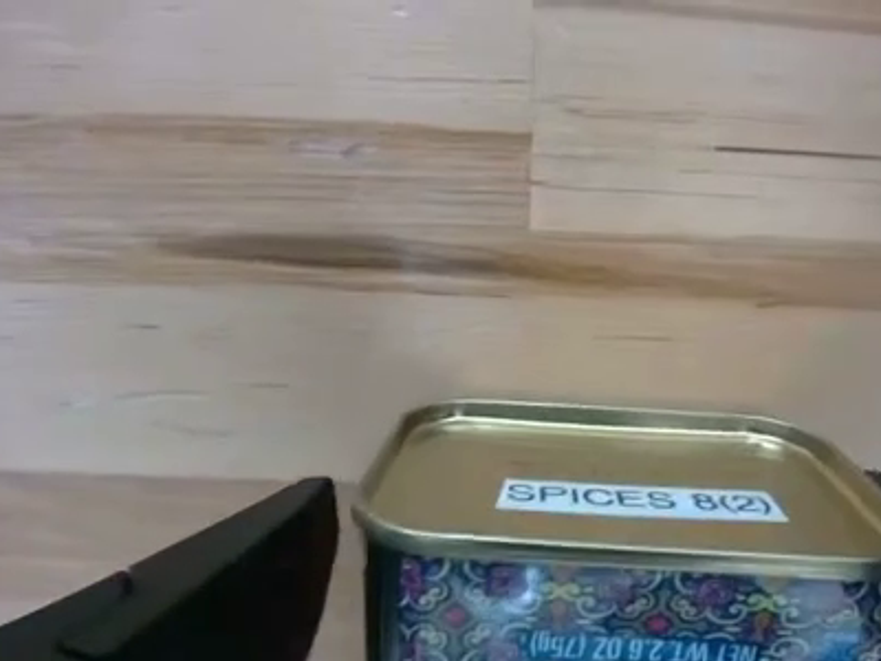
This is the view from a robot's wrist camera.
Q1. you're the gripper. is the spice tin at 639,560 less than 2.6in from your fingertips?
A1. yes

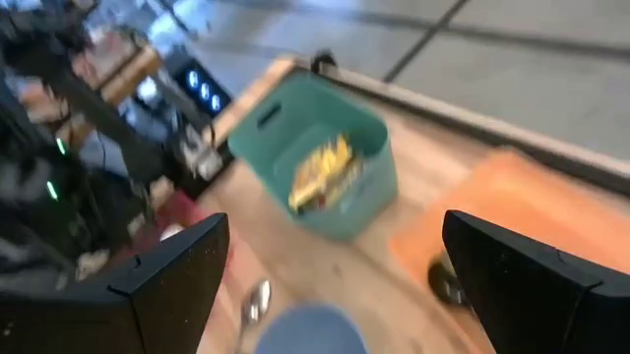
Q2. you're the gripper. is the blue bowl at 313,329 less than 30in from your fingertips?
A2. yes

